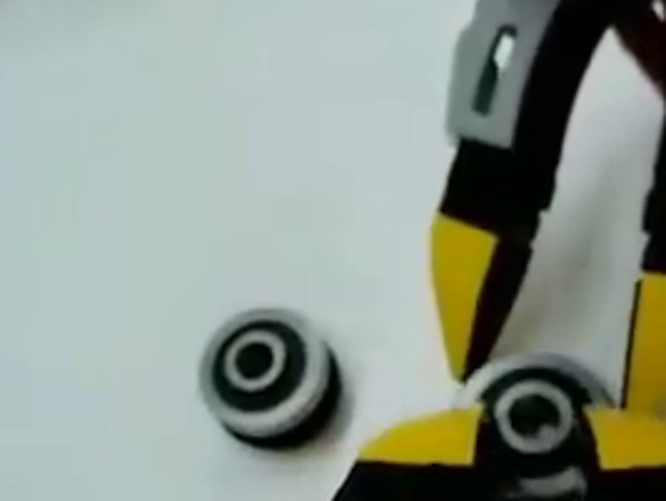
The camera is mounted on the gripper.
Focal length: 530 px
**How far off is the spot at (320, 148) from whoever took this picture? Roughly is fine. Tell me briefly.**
244 mm.

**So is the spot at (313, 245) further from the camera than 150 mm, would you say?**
Yes

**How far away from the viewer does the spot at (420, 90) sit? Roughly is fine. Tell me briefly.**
Roughly 253 mm from the viewpoint.

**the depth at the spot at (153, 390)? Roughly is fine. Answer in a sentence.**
It's 183 mm away.

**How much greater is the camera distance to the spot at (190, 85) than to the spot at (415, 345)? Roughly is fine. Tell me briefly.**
154 mm.

